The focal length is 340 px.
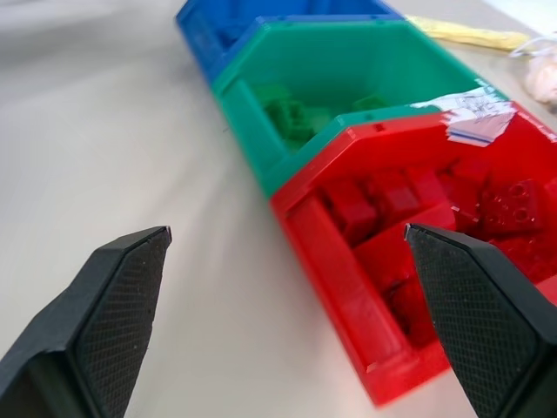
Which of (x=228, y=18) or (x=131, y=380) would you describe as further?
(x=228, y=18)

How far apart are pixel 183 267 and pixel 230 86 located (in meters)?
0.139

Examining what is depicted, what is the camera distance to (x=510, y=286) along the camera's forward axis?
6.4 centimetres

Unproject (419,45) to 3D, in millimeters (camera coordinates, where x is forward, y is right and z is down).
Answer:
(278, 119, -132)

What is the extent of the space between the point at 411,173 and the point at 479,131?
56mm

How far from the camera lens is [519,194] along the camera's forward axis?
0.716ft

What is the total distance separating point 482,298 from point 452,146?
17.9 cm

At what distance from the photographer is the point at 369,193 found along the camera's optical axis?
0.663 ft

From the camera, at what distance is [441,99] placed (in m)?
0.220

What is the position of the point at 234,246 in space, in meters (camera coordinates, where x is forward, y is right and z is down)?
(0.222, -0.026, 0.024)

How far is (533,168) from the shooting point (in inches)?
8.76

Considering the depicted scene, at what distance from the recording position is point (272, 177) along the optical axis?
21.0 cm

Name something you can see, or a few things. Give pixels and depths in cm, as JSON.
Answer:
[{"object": "small white label", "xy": [474, 117], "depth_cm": 21.1}]

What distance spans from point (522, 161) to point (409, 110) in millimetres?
91

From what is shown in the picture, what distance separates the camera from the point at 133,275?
2.96 inches

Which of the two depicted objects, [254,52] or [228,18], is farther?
[228,18]

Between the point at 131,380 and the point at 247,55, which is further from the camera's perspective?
the point at 247,55

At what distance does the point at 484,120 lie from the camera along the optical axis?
21.7 centimetres
